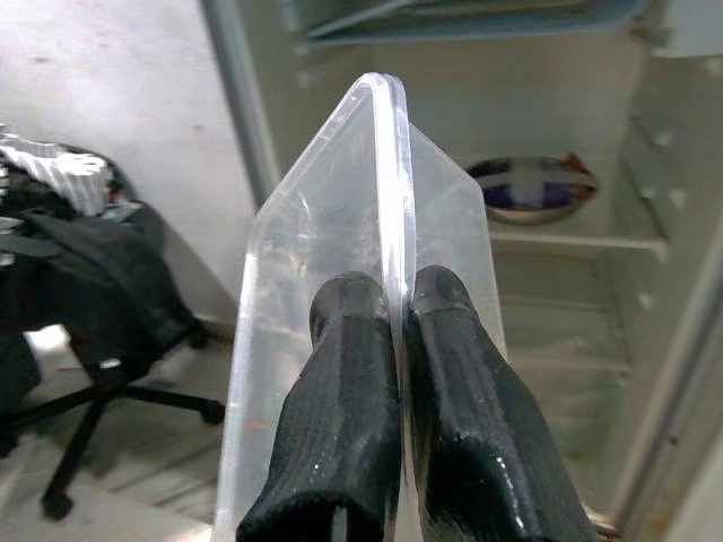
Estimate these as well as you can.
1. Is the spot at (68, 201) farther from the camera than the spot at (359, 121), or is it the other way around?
spot at (68, 201)
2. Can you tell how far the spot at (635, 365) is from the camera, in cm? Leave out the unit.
52.3
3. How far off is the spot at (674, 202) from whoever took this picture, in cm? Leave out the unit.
44.0
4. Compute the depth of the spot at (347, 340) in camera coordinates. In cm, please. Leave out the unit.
6.9
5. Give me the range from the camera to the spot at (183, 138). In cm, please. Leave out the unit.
99.6
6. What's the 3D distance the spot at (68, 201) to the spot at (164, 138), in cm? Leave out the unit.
23.9
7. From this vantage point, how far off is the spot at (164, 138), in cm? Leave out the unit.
101.7
